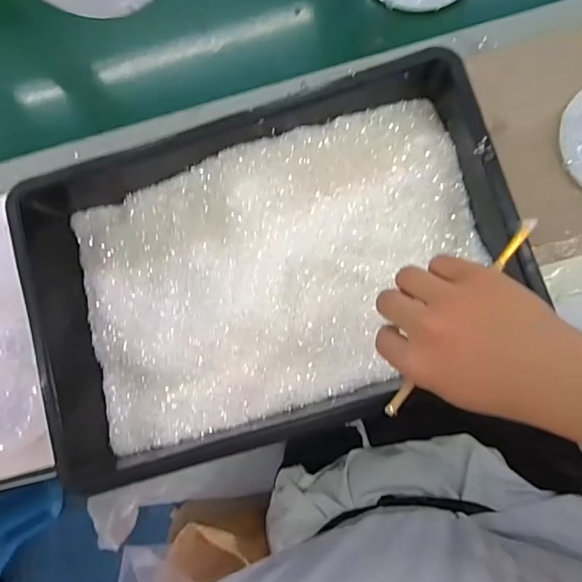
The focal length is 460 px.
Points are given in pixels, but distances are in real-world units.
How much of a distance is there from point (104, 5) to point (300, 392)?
35.8 centimetres

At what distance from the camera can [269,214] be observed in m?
0.42

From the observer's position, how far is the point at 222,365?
0.41 metres

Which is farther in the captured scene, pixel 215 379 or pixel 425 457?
pixel 425 457

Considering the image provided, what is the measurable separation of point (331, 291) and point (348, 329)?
0.04 meters

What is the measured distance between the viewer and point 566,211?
0.43 meters

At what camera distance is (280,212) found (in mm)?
424

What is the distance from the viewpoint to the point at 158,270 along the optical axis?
1.528 feet

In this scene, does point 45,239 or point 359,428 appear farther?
point 359,428

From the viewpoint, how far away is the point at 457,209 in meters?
0.41

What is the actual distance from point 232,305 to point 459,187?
233 mm

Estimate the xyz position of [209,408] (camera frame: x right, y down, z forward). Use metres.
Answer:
(-0.070, 0.102, 0.413)

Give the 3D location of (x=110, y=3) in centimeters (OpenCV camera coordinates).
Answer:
(-14.4, -23.2, 35.9)

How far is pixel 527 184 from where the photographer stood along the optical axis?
447 millimetres

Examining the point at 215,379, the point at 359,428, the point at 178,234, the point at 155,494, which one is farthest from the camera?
the point at 155,494

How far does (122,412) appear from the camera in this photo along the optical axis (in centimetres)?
44.9

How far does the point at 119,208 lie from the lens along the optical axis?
474 millimetres

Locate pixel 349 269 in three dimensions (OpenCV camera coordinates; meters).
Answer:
(0.057, -0.022, 0.428)

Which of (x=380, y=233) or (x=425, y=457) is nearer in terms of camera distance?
(x=380, y=233)

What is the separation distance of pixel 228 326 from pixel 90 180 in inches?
8.36

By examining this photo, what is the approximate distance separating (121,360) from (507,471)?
0.42 meters

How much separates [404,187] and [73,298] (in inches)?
13.33

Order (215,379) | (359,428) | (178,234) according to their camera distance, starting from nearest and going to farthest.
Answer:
(215,379)
(178,234)
(359,428)
